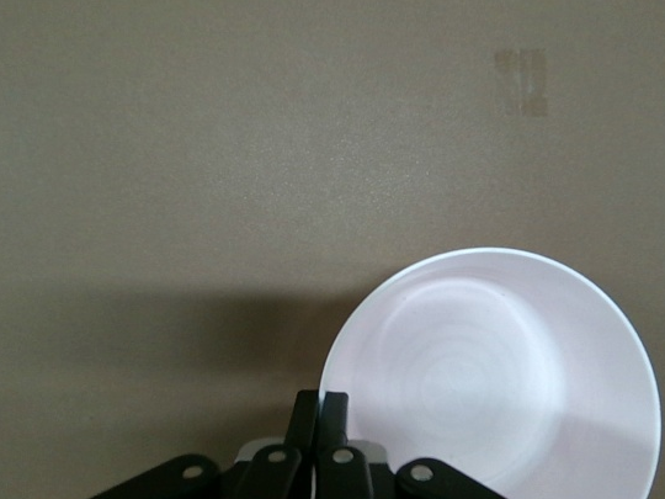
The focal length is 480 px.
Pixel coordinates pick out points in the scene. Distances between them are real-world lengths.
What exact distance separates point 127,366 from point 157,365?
0.037 ft

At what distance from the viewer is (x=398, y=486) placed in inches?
4.26

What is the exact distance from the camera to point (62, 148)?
18.4cm

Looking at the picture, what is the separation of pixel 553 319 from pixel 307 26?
0.482 ft

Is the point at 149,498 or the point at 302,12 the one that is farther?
the point at 302,12

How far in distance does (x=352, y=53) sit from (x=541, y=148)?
85mm

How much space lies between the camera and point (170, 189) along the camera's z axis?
0.186 meters

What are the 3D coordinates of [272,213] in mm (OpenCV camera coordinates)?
(-23, -14, 188)

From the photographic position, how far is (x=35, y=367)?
0.187 metres

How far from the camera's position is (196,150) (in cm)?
18.6

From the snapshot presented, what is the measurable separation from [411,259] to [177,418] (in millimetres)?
111

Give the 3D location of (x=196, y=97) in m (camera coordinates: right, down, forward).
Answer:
(-0.053, -0.059, 0.185)

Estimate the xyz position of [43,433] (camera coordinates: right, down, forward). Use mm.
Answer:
(-111, 70, 187)

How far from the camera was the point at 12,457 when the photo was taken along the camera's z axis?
18.7cm

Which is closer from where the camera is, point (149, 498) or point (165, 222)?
point (149, 498)

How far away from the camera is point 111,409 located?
18.8 centimetres

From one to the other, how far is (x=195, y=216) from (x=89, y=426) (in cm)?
9.1

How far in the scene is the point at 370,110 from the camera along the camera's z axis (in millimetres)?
187

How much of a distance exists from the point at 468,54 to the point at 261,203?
102mm

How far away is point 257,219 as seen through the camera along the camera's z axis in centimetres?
18.7
